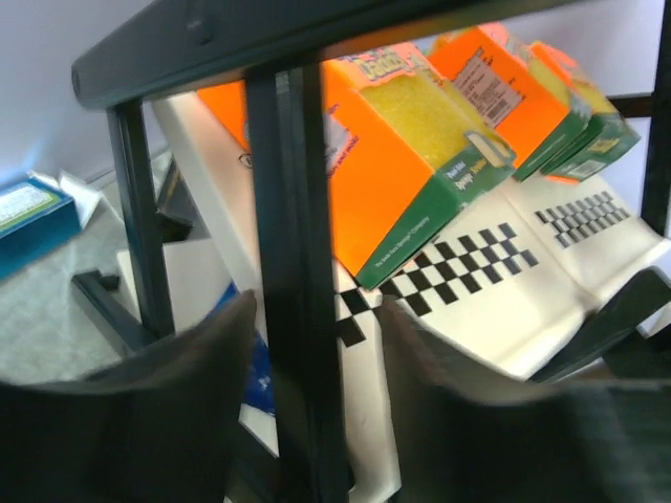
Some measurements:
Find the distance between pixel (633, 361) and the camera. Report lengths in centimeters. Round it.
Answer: ~27 centimeters.
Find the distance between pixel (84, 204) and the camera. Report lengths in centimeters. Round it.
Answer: ~38 centimeters.
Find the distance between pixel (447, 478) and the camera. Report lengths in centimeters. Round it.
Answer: ~7 centimeters.
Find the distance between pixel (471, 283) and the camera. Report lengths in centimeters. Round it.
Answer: ~22 centimeters.
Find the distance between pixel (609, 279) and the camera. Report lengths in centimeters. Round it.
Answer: ~29 centimeters.
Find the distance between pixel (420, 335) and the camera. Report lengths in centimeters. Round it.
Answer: ~10 centimeters.
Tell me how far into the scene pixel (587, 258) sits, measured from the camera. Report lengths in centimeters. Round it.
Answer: ~30 centimeters.
